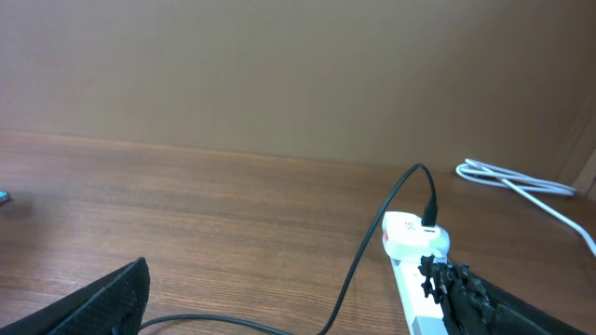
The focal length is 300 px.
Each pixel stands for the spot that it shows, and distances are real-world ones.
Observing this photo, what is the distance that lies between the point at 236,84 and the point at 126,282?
0.54 meters

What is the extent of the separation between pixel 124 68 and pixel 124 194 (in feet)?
0.89

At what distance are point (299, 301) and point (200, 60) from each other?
465 millimetres

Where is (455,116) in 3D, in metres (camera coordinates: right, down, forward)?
(0.311, -0.097, 0.582)

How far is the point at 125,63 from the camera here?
1.899 ft

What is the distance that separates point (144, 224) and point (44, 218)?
132mm

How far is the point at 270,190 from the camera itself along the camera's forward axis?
0.51m

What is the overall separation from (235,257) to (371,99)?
390 millimetres

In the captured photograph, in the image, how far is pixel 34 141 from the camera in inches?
23.91

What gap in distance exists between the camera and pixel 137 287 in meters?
0.09

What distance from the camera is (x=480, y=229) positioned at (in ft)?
1.49

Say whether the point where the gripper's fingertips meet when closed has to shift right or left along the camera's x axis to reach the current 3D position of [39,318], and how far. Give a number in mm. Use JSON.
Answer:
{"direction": "left", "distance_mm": 50}

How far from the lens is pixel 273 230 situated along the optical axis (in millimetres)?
411

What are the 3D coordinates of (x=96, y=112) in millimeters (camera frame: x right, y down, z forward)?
(-414, -114, 624)

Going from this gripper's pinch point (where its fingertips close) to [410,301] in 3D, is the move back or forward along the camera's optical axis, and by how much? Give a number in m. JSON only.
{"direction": "forward", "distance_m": 0.203}

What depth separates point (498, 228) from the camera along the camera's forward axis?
0.46 metres

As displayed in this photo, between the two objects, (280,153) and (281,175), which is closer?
(281,175)

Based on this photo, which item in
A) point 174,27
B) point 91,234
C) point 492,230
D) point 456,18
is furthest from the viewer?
point 174,27

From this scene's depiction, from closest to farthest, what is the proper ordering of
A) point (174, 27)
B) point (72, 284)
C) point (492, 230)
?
point (72, 284) → point (492, 230) → point (174, 27)

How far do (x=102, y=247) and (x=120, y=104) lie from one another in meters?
0.37

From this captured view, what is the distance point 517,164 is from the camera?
61.2 cm

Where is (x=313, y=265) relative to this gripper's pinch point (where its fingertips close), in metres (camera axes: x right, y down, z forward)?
(0.022, 0.082, 0.261)

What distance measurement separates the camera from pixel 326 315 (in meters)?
0.29

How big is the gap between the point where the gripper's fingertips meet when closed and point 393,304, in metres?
0.27

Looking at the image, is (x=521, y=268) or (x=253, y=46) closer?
(x=521, y=268)

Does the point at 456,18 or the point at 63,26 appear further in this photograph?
the point at 63,26

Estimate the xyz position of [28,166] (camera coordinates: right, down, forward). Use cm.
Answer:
(-46.0, -0.1, 51.5)
